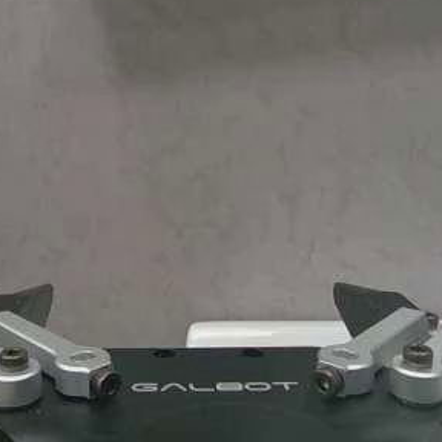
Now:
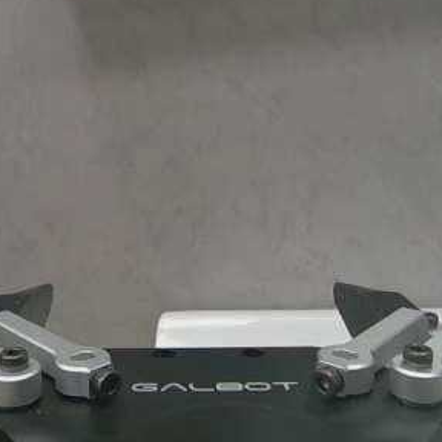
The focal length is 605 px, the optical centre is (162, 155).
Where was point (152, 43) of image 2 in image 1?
[180, 57]
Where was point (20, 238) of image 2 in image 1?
[49, 249]
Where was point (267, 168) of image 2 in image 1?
[296, 180]
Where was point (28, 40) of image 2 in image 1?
[56, 54]
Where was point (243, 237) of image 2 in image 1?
[271, 248]
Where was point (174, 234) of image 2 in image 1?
[202, 245]
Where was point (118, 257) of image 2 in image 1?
[147, 267]
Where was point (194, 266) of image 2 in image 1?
[222, 277]
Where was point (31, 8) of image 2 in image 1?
[59, 22]
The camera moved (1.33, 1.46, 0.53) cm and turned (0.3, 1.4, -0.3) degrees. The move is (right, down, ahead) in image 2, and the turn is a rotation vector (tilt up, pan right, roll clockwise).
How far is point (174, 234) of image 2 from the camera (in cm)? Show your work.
In image 1: (202, 245)
Lens distortion: small
Without the rotation = (202, 245) rotated by (-0.3, -1.4, 0.3) degrees = (187, 248)
Disparity in y = 248 - 234 = 14 px
Pixels from centre = 248 - 155 = 93 px
Depth = (focal length * move down - pixels from centre * move ahead) / disparity = (605 * 1.46 - 93 * 0.53) / 14 = (883.3 - 49.29) / 14 = 834.01 / 14 = 59.6 cm
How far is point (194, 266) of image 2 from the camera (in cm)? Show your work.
In image 1: (222, 277)
Lens distortion: small
Without the rotation = (222, 277) rotated by (-0.3, -1.4, 0.3) degrees = (207, 280)
Disparity in y = 280 - 266 = 14 px
Pixels from centre = 280 - 155 = 125 px
Depth = (focal length * move down - pixels from centre * move ahead) / disparity = (605 * 1.46 - 125 * 0.53) / 14 = (883.3 - 66.25) / 14 = 817.05 / 14 = 58.4 cm
